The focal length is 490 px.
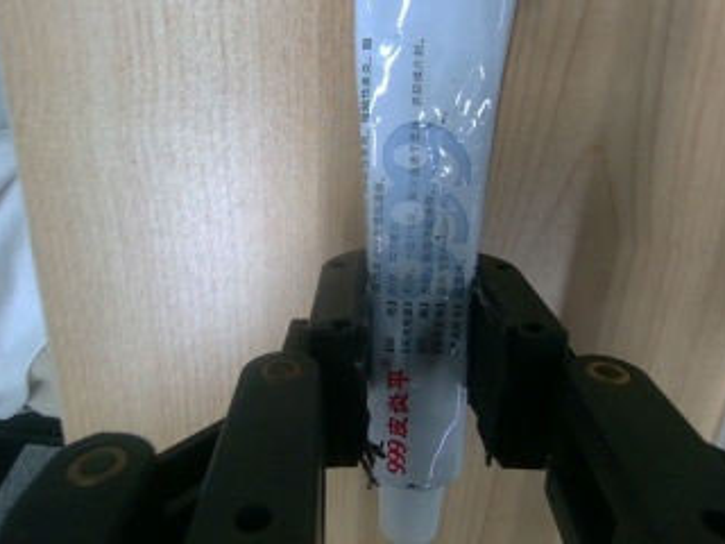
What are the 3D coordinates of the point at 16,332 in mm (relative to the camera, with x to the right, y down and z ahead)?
(-125, 22, 177)

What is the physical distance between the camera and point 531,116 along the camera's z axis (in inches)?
4.15

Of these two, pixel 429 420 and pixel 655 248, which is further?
pixel 655 248

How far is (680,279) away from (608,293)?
1.8 cm

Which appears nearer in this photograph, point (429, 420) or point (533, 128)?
point (429, 420)

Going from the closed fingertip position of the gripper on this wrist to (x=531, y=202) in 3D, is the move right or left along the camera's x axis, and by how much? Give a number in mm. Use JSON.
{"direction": "right", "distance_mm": 29}

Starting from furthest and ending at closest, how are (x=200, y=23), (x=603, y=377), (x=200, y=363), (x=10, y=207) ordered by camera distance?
(x=10, y=207), (x=200, y=363), (x=200, y=23), (x=603, y=377)

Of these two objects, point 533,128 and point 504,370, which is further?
point 533,128

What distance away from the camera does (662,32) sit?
0.328 feet

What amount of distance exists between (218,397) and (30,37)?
0.090 meters

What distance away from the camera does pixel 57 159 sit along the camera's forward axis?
0.107 metres

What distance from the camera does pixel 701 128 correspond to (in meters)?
0.107

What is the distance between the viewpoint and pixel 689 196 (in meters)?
0.112

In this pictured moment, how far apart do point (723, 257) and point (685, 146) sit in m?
0.030

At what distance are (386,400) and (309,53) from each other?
70 millimetres

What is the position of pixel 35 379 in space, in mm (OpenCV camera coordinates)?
(-127, 42, 190)

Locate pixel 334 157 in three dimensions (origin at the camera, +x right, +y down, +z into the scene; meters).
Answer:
(-0.006, -0.025, 0.108)

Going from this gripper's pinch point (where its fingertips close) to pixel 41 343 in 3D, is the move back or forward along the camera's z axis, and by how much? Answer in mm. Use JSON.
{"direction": "forward", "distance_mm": 64}

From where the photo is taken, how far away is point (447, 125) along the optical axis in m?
0.071

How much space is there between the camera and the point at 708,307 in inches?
4.79

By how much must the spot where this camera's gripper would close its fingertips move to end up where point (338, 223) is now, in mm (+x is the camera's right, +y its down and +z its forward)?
(-15, -18, 0)

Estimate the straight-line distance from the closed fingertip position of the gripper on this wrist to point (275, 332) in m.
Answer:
0.034

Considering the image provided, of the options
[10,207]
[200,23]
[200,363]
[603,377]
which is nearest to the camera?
[603,377]

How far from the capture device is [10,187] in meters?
0.148

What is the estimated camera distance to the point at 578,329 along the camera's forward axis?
0.123 metres

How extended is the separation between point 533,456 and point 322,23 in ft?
0.291

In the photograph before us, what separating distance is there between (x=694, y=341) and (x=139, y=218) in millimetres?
140
